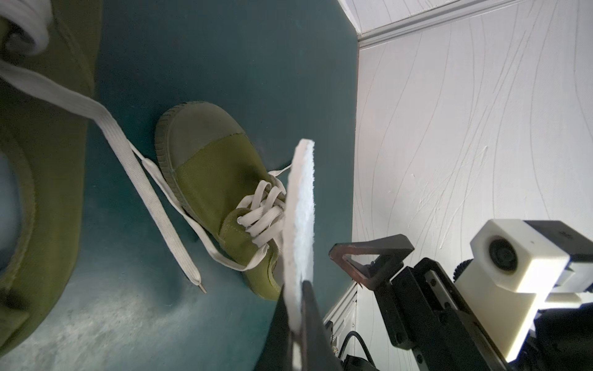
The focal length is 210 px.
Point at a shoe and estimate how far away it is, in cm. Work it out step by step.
Location: (225, 189)
Edge pixels: (176, 105), (275, 267)
Size in pixels = sqrt((275 - 176)^2 + (267 - 105)^2) = 190 px
Actual size: about 18.2 cm
Depth = focal length * actual size / size in pixels = 210 * 18.2 / 190 = 20.1 cm
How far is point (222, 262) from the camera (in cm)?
21.7
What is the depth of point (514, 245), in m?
0.120
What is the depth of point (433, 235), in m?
0.568
